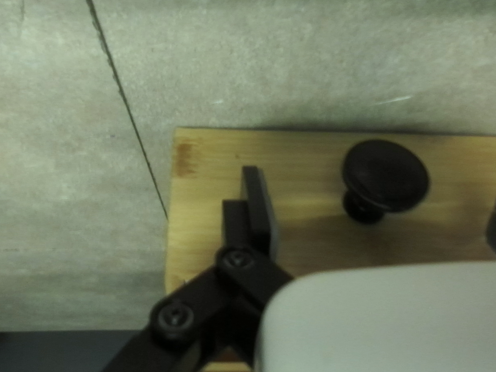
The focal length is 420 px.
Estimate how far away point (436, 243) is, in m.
0.16
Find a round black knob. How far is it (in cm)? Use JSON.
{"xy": [384, 174], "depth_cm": 15.2}
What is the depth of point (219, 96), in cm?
17.3
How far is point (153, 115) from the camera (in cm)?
18.4
